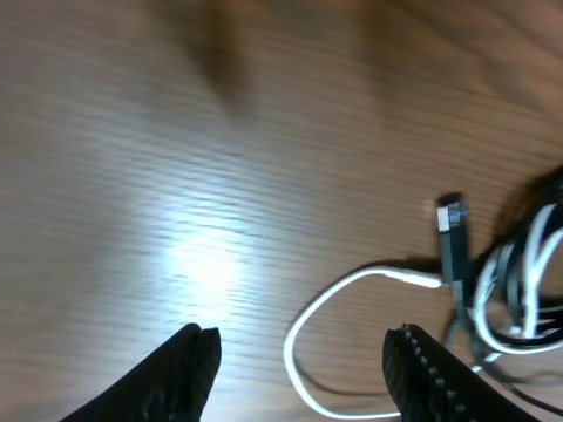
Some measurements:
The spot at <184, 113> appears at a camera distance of 137 millimetres.
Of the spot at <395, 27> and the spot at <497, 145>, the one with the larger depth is the spot at <497, 145>.
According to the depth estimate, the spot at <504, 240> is 180 millimetres from the camera.
